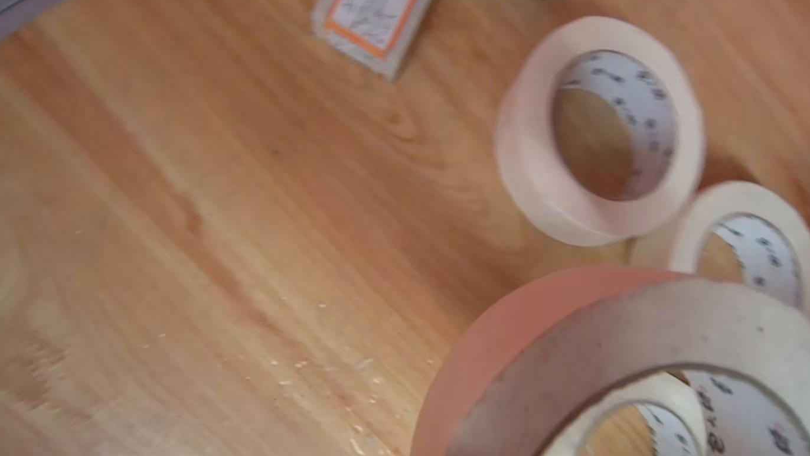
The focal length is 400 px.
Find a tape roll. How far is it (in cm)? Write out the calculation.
Location: (600, 54)
Opposite edges: (556, 29), (636, 234)
Apparent size = sqrt((636 - 556)^2 + (234 - 29)^2) = 220 px
Actual size ≈ 11.2 cm
Distance = focal length * actual size / apparent size = 400 * 11.2 / 220 = 20.4 cm
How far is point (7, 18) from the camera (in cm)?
18.3
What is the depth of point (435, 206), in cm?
22.5
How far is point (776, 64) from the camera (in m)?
0.302
